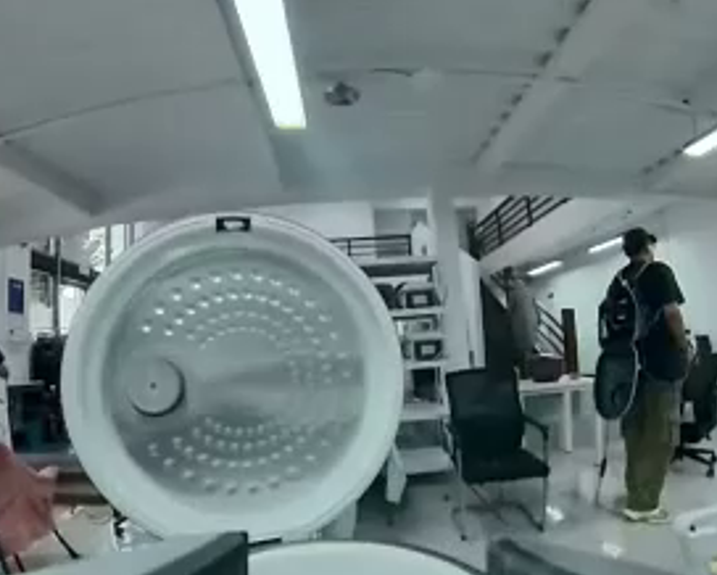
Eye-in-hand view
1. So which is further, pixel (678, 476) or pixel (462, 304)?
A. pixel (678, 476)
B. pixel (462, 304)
B
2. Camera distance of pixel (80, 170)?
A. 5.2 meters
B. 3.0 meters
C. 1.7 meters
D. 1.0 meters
B
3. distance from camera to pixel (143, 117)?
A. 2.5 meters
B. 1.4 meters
A
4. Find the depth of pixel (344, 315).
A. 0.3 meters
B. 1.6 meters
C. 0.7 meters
A
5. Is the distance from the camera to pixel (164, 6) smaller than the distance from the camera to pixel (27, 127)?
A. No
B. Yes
B
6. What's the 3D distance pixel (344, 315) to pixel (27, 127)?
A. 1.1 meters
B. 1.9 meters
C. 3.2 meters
C
